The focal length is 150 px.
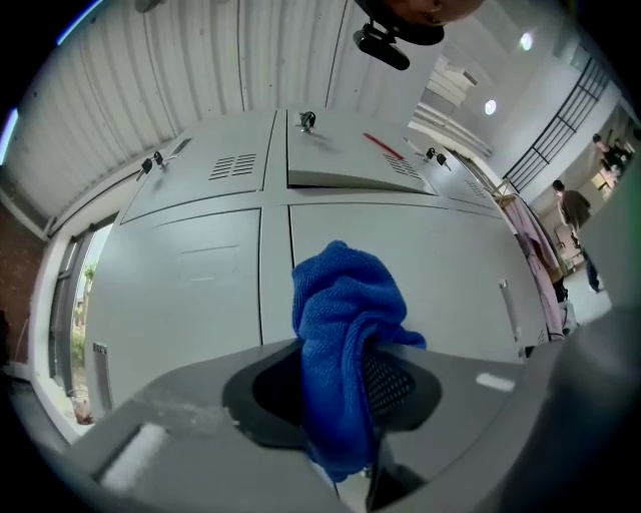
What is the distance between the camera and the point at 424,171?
254 mm

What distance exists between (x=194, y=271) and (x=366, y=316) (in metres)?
0.15

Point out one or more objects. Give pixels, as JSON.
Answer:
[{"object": "ribbed white ceiling", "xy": [201, 51]}, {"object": "dark railing", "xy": [566, 115]}]

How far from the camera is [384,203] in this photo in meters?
0.19

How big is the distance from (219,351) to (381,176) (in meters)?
0.27

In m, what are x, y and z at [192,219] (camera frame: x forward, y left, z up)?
(0.140, 0.152, 0.046)

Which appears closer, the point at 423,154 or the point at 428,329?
the point at 428,329

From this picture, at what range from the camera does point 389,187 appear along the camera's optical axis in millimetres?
197

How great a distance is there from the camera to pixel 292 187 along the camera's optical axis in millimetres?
178

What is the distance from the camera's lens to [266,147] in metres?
0.22

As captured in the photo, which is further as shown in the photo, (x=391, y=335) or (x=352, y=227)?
(x=352, y=227)

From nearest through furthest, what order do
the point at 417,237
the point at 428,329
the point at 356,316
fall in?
the point at 356,316, the point at 428,329, the point at 417,237

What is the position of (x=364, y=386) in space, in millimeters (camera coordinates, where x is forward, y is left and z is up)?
(76, -25, -79)

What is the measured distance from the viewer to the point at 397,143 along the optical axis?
1.000ft

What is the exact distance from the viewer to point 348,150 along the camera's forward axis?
213mm

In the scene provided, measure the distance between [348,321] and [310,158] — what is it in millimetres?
199

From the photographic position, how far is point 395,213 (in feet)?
0.59

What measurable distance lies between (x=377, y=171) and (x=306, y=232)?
149 millimetres
